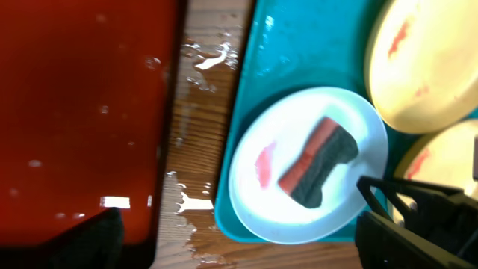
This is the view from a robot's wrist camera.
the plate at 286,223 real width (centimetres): 18.8
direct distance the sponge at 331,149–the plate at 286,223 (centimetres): 11.3
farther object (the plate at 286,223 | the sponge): plate
